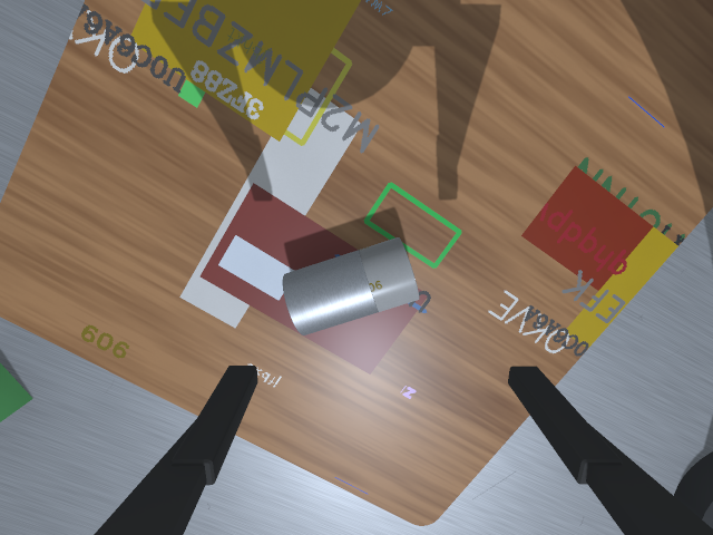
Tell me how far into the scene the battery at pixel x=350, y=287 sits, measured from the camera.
It's 165 mm away.
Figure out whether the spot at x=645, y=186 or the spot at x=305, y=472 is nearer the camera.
That would be the spot at x=645, y=186.
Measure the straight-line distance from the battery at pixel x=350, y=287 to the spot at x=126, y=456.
I get 190 mm.
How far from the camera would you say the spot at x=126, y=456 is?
It's about 225 mm away.
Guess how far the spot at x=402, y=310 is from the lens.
I'd estimate 203 mm.
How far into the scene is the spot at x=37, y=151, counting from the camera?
Looks like 176 mm.
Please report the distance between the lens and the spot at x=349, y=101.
The camera is 174 mm from the spot at x=349, y=101.
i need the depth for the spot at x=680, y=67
Depth: 175 mm.
